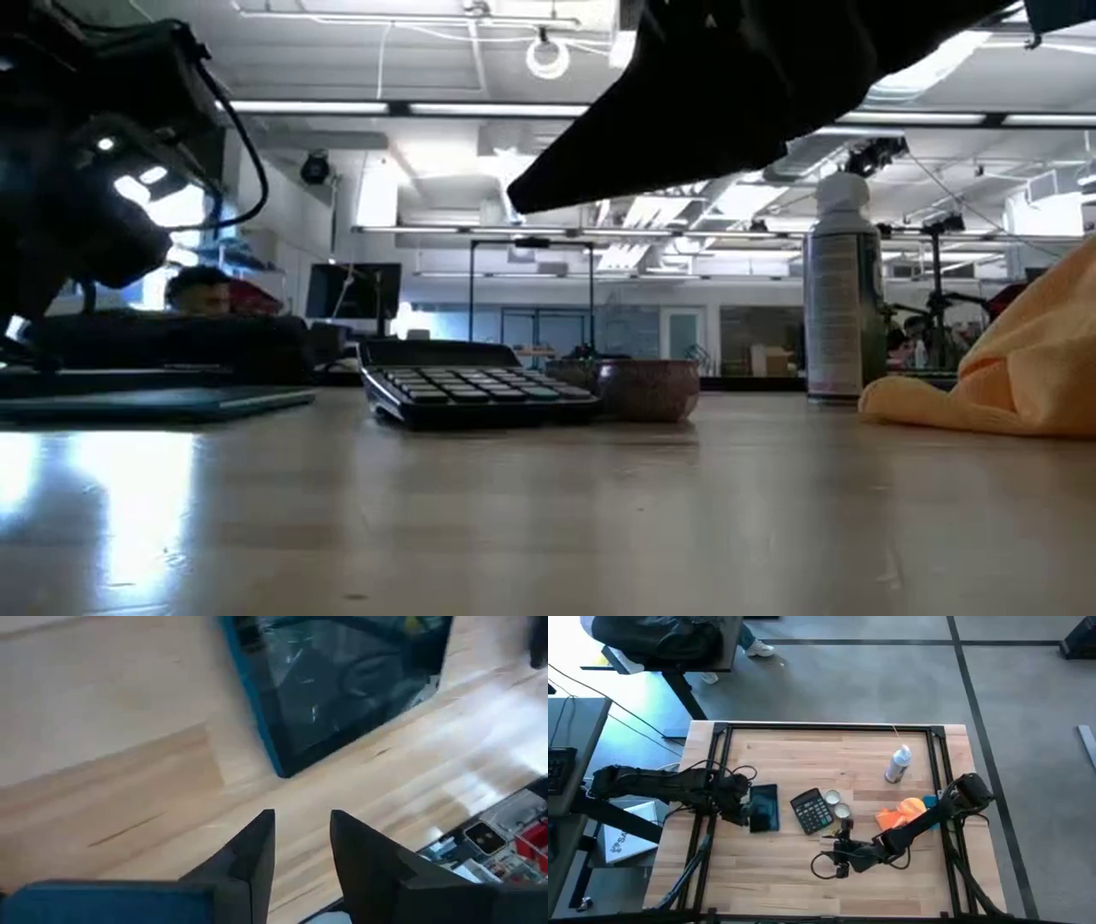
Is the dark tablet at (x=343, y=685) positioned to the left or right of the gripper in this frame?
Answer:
Right, as far as I can tell.
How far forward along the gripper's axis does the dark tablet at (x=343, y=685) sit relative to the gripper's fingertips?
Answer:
The dark tablet at (x=343, y=685) is 5.4 cm ahead.
